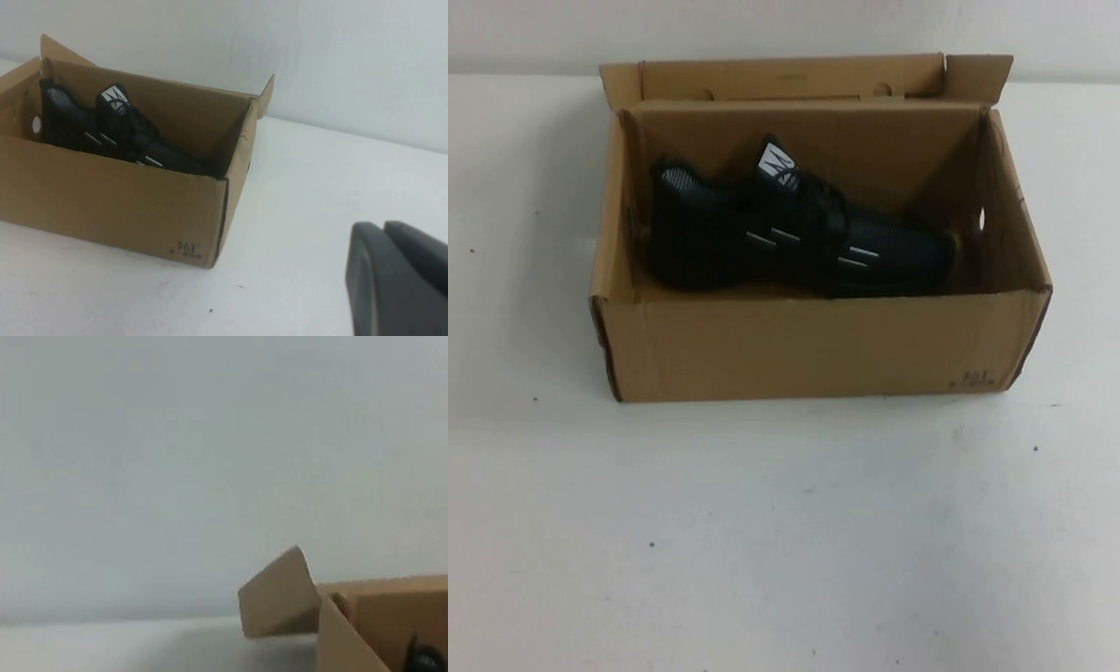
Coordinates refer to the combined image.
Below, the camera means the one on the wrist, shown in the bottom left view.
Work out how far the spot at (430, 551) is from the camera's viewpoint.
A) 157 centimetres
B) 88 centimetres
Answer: B
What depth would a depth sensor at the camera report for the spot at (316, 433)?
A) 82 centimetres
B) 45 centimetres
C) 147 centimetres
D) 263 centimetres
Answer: A
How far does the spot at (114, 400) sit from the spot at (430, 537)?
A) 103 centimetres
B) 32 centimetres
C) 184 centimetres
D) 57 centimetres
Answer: B
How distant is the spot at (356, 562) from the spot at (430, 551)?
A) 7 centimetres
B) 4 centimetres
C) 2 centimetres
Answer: A
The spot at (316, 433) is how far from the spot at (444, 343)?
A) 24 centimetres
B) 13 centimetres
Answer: B
